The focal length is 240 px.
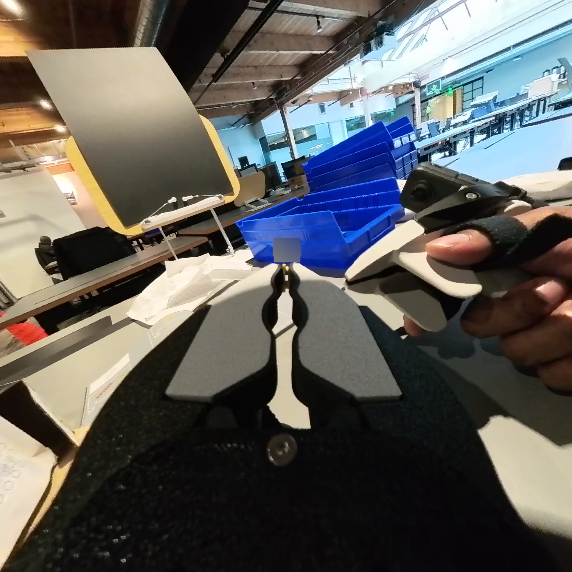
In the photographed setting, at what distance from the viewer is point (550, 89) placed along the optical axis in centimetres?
363.6

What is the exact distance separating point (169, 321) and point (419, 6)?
667.6cm

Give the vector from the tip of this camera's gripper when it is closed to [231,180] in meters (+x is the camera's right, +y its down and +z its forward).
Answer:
(-0.152, -0.280, 0.522)

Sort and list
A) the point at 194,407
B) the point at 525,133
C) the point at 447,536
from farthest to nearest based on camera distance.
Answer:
the point at 525,133
the point at 194,407
the point at 447,536

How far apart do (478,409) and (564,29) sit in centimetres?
695.8

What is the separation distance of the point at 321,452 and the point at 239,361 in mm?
33

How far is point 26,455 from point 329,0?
20.123ft

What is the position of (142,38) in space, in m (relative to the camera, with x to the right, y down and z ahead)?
(-1.586, -2.739, 2.654)

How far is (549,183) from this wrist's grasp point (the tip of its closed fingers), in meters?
0.533

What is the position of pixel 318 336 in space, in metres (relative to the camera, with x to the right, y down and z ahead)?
(0.011, 0.017, 0.081)

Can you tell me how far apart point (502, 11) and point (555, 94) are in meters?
1.740

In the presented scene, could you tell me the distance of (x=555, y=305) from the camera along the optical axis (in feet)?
0.424

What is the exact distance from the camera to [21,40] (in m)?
2.910

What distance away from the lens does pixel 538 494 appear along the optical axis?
116 mm

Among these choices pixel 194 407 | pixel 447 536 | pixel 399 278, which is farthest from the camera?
pixel 399 278

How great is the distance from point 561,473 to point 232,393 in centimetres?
17.6

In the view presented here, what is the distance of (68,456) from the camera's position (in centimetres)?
21.2

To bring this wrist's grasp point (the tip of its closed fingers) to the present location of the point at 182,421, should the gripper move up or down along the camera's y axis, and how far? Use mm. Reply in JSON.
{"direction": "down", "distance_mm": 43}

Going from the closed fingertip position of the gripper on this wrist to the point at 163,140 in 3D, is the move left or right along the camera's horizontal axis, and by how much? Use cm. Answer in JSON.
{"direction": "left", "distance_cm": 30.3}

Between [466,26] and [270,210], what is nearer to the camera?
[270,210]

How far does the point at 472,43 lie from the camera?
4437mm

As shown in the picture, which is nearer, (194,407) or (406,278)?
(194,407)

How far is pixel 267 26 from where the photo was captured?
430.7 cm

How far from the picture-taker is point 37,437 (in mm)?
202

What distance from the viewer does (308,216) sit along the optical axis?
38.2 cm

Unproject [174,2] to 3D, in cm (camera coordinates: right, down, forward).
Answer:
(-120.1, -304.2, 257.6)

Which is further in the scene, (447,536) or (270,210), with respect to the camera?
(270,210)
